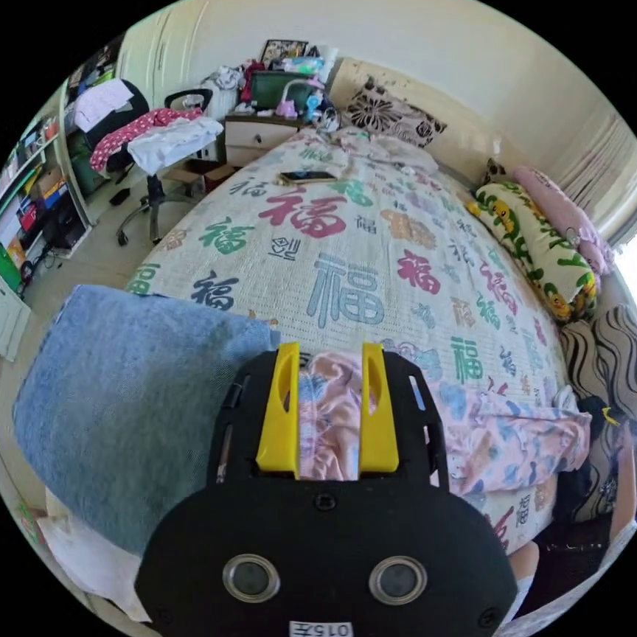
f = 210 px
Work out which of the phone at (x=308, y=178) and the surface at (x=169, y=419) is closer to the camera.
the surface at (x=169, y=419)
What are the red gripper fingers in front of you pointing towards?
The gripper fingers are yellow, not red; they point towards the bed.
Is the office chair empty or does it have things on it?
The office chair has clothes or fabric piled on it.
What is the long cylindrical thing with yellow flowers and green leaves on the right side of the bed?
It looks like a bolster pillow with a sunflower print.
